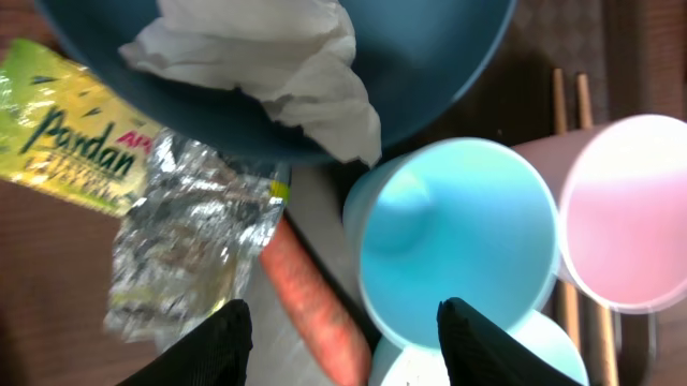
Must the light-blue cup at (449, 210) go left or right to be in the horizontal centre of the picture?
Left

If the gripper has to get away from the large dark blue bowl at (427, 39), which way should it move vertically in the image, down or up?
Down

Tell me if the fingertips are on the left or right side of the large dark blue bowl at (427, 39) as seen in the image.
Left

